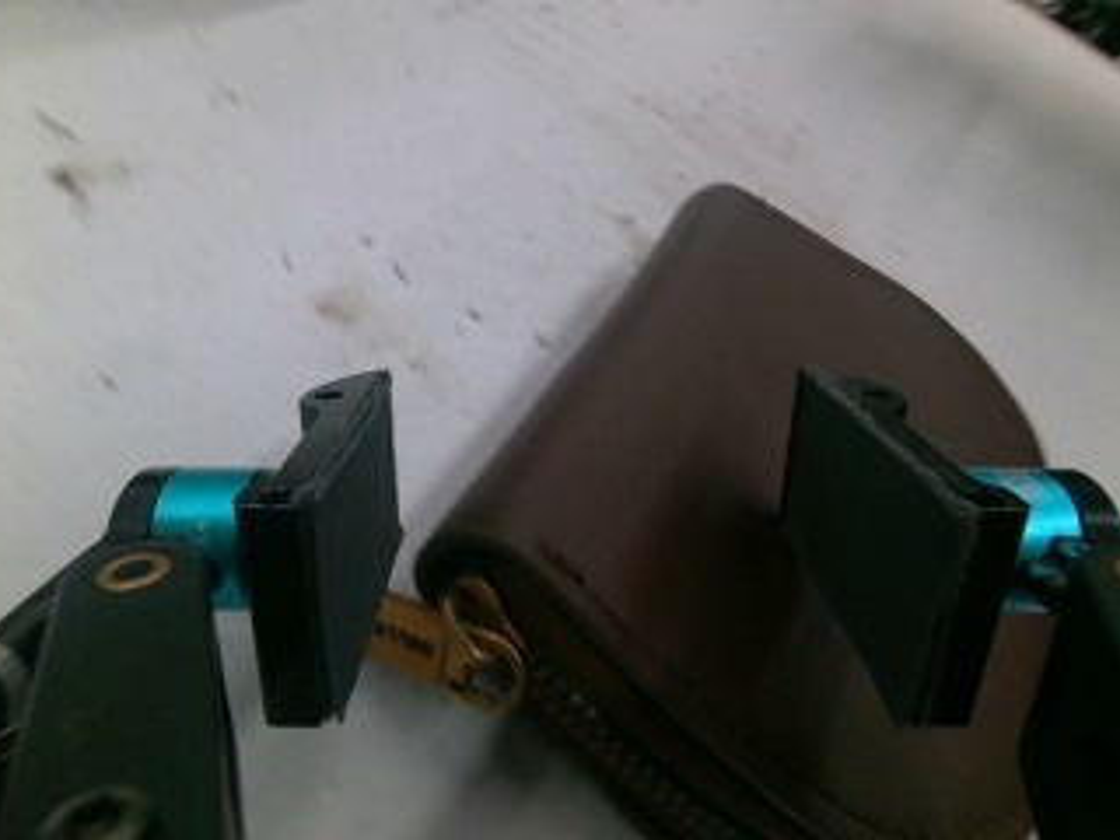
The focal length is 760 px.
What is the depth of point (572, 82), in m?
0.208
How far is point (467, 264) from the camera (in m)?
0.151
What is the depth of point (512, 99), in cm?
19.3
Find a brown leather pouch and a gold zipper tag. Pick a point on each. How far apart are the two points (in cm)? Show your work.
Brown leather pouch: at (666, 589), depth ≈ 8.4 cm
Gold zipper tag: at (456, 645), depth ≈ 8.4 cm
Difference across the image ≈ 2.4 cm
Depth difference = 8.4 − 8.4 = 0.0 cm
Distance = √(difference across the image² + depth difference²) = √(2.4² + 0.0²) = 2.4 cm
